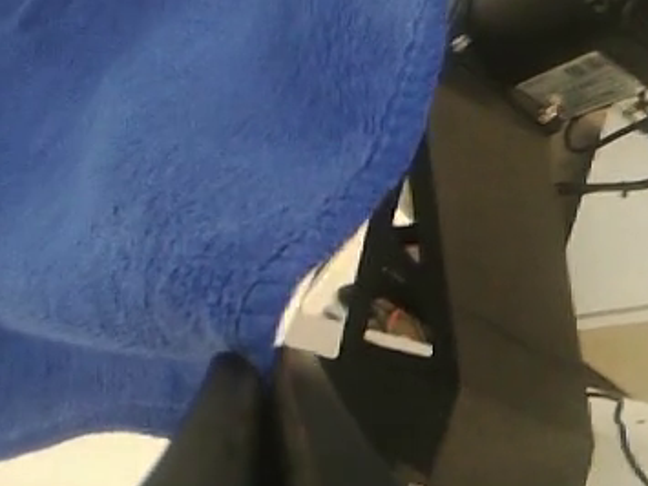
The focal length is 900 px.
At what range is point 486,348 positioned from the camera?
1.768 feet

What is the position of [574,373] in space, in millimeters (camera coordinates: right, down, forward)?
(152, 79, 574)

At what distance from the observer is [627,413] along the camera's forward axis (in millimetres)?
623

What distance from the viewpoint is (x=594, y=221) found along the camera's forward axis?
138.4 cm

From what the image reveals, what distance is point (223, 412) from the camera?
3.86 inches

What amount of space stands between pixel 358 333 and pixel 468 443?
0.102 metres

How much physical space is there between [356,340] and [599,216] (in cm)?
88.7

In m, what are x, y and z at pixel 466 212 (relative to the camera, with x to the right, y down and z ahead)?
(0.081, -0.018, 0.522)

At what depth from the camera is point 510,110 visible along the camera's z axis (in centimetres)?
51.9

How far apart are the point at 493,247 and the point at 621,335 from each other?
2.657ft

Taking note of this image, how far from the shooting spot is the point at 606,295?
1.294 m

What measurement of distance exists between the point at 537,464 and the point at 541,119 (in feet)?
0.662

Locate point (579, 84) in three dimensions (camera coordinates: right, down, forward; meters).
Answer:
(0.138, -0.086, 0.497)

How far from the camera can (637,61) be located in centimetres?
46.4

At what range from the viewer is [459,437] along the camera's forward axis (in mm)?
523

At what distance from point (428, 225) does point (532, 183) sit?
0.219ft

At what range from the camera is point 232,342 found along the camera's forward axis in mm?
119
